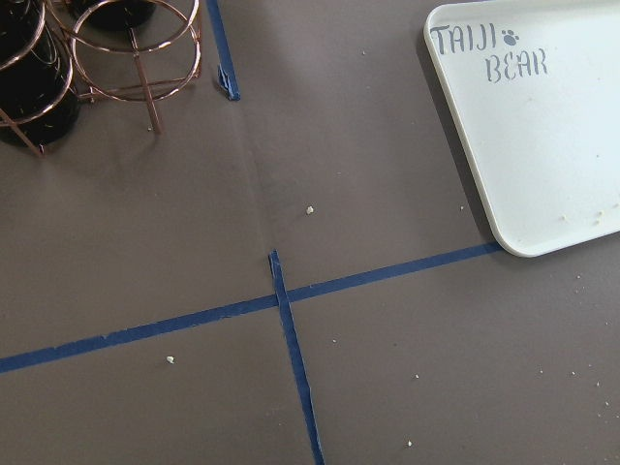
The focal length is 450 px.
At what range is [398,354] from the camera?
0.38m

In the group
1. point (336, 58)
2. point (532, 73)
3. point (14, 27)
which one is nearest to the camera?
point (14, 27)

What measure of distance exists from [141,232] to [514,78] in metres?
0.40

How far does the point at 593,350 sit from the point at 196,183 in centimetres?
39.5

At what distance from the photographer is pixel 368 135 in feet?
1.36

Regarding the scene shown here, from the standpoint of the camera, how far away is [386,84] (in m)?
0.43

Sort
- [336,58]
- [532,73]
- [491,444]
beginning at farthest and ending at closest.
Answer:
1. [532,73]
2. [336,58]
3. [491,444]

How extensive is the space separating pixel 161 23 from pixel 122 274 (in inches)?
8.60

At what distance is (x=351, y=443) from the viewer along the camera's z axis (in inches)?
13.91

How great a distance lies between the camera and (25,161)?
0.34m

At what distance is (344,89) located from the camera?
41.8cm

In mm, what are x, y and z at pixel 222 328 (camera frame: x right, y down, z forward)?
(-68, 72, 349)

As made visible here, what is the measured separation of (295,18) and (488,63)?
20.3 centimetres

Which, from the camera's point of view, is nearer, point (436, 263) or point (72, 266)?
point (72, 266)

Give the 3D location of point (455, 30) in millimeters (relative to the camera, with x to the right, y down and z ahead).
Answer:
(149, -211, 463)

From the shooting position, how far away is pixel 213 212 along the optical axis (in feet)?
1.20

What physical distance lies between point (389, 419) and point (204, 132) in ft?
0.92

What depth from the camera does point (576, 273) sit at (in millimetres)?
437

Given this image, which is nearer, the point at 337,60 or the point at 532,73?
the point at 337,60

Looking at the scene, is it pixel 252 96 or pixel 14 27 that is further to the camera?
pixel 252 96

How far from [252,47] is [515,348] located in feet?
1.18

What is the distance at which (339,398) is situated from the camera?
359mm

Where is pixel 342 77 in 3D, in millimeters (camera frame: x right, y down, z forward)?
(30, -148, 421)
